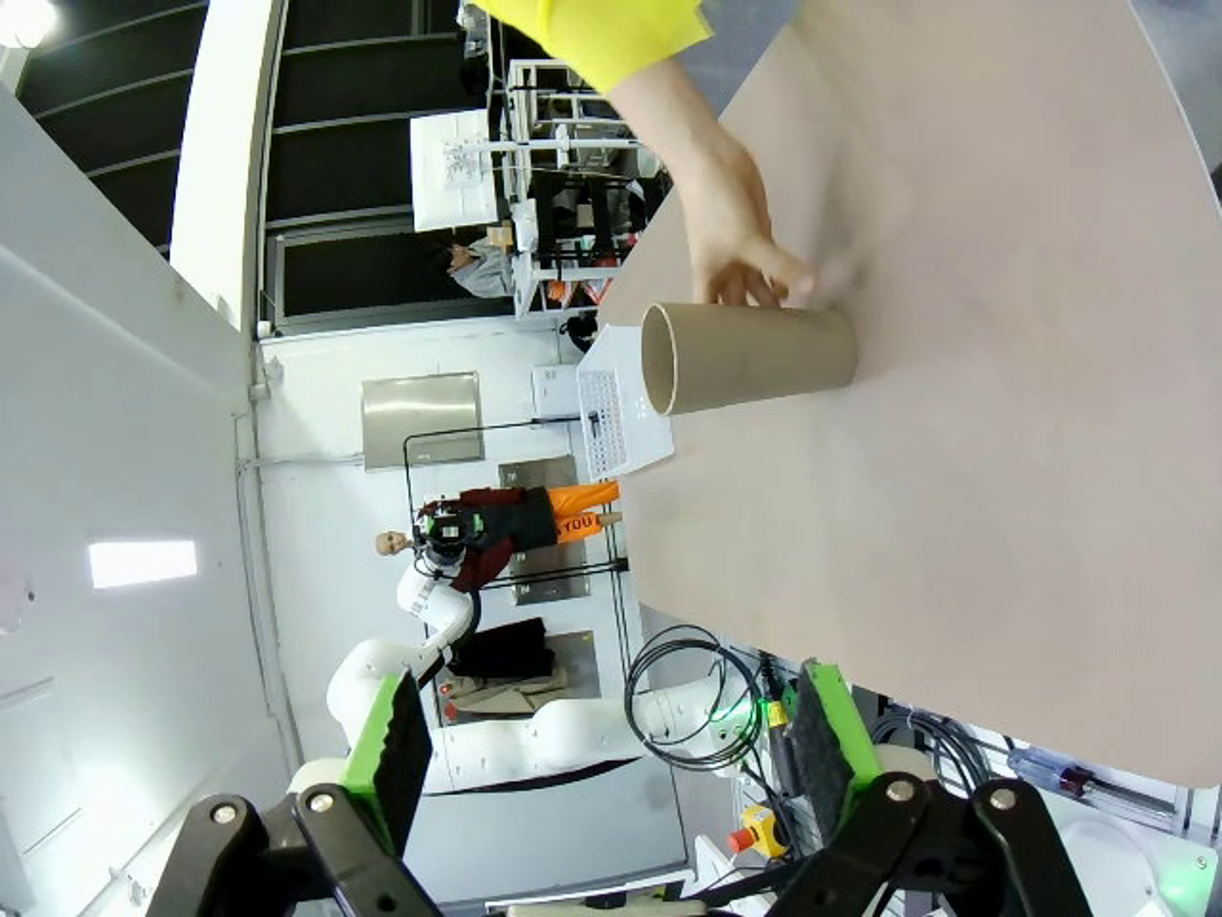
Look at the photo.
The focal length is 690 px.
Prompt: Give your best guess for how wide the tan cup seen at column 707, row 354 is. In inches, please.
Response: 3 inches

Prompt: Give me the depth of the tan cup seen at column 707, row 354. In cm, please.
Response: 48 centimetres

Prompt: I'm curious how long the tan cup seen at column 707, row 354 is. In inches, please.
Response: 7 inches

